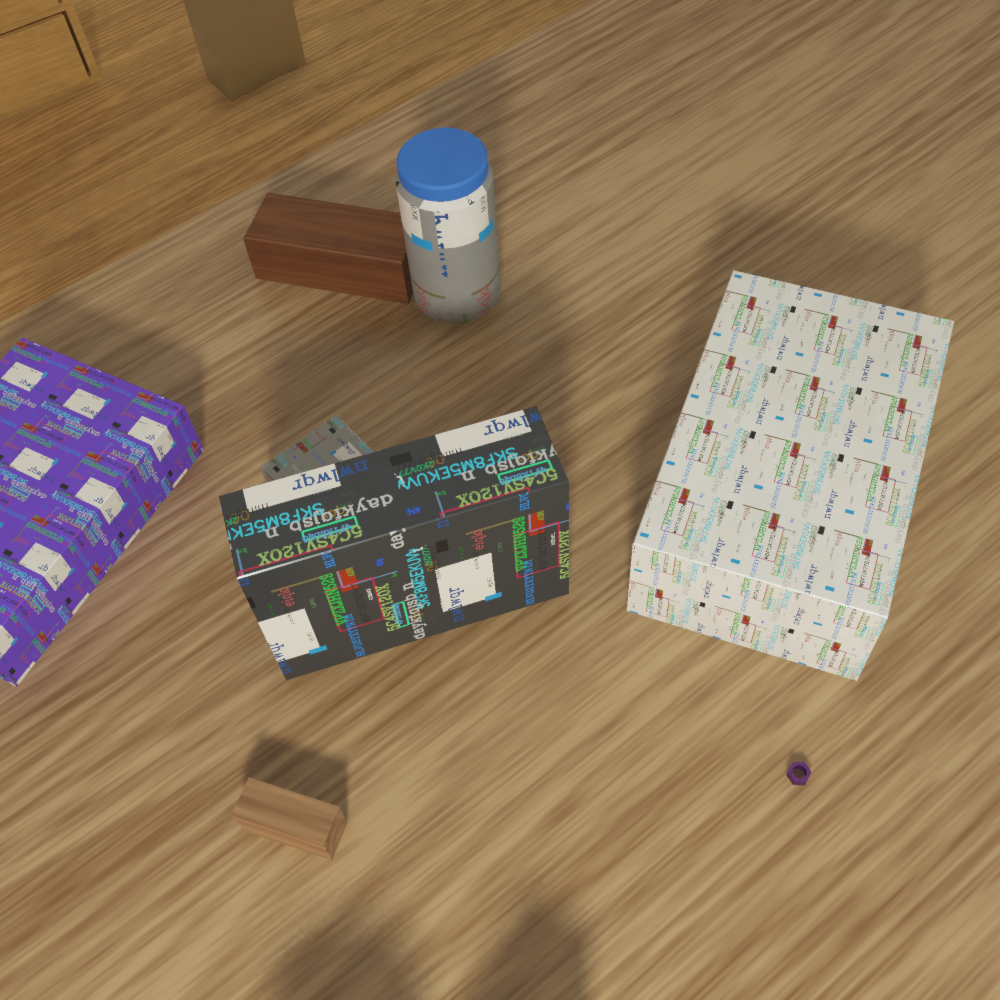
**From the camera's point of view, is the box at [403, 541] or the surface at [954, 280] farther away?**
the surface at [954, 280]

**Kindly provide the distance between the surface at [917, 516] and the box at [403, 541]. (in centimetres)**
38.4 centimeters

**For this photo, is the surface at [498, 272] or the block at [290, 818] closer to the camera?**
the block at [290, 818]

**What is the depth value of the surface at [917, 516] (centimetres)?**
83.9 centimeters

